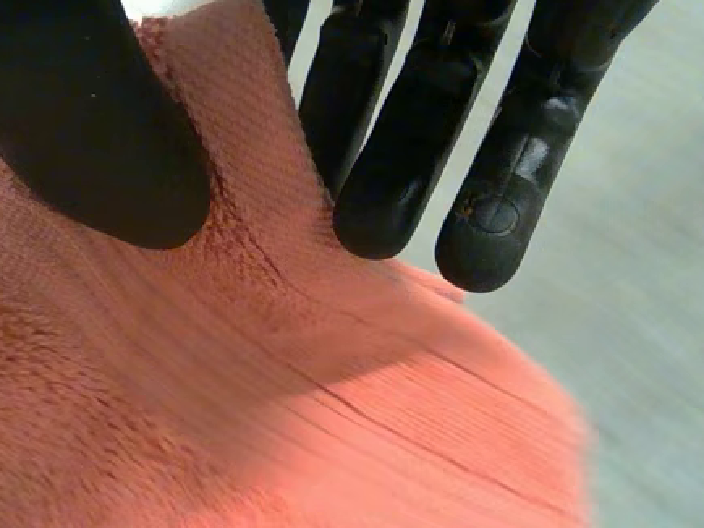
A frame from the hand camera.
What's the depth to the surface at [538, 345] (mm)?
573 mm
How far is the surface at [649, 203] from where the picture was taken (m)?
0.564 m
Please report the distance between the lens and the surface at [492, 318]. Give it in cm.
59.3 cm
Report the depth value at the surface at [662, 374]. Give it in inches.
20.9 in
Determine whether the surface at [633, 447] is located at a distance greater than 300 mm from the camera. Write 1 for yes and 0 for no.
1
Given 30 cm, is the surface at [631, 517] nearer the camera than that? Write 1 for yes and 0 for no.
0
